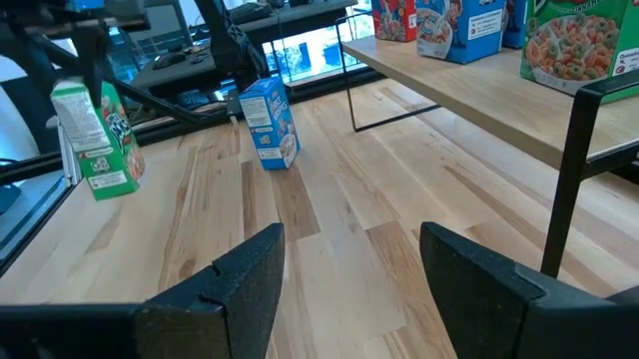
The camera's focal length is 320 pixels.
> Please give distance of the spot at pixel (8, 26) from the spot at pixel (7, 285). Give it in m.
0.307 metres
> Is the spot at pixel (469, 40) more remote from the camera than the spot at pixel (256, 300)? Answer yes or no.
yes
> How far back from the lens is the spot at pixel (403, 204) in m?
0.378 metres
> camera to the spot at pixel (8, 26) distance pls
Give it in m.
0.294 metres
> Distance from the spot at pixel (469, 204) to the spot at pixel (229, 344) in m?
0.343 metres
